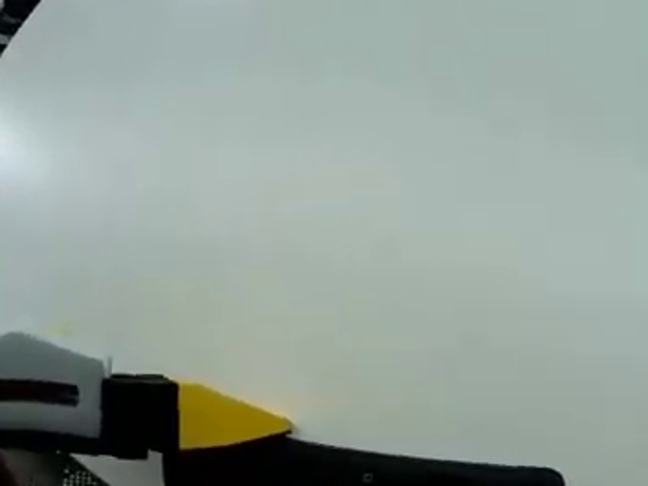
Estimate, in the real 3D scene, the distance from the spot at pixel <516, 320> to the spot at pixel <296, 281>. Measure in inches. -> It's about 3.4 in.
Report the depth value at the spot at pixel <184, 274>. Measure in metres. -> The depth is 0.175 m.
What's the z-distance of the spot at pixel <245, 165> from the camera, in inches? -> I'd say 7.2 in.
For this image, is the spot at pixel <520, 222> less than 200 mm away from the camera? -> Yes.
